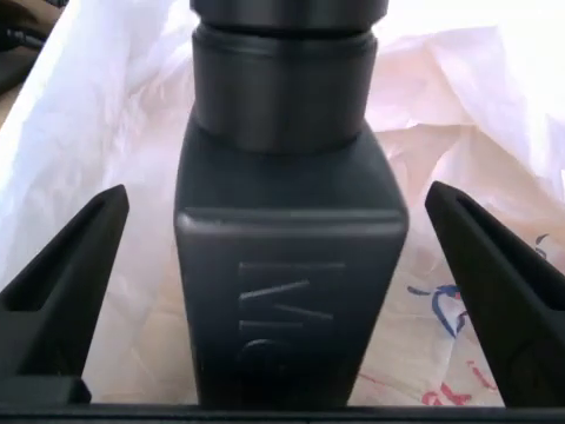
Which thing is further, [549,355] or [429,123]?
[429,123]

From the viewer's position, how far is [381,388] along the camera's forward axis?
0.140m

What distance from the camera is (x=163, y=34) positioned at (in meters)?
0.130

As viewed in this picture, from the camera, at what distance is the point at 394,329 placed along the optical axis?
0.160 m

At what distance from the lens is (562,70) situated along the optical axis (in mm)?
153

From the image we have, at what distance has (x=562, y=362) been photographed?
0.072 m

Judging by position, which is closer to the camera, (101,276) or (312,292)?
(312,292)

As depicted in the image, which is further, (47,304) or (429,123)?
(429,123)

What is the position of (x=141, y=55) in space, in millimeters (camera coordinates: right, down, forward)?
(-47, -52, 126)

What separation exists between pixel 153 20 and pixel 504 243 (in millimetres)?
122

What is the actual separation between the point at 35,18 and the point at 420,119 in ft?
1.494

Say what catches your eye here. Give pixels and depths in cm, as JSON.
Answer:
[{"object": "dark bottle", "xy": [288, 295], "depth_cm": 6.2}]

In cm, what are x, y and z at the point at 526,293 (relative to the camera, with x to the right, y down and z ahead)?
(4.8, 1.6, 8.1)

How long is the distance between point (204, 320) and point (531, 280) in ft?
0.232

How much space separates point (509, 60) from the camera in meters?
0.155

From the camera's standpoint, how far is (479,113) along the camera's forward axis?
0.173m

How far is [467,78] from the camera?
0.165 metres

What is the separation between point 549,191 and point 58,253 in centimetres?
19.0
